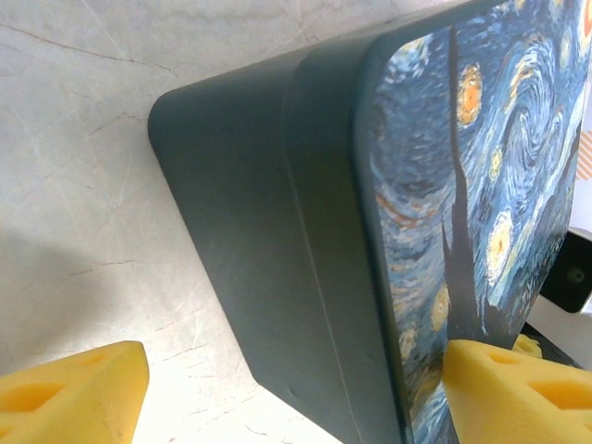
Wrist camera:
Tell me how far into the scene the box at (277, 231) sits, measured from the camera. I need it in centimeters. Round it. Around 8 cm.
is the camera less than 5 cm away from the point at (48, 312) Nope.
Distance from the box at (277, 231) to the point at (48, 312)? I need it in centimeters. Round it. Approximately 7 cm.
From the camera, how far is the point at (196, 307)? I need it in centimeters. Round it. 13 cm, roughly.
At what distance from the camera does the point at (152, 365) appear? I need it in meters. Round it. The point at (152, 365) sits about 0.12 m away.
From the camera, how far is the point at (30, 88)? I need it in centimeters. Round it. Looks like 8 cm.
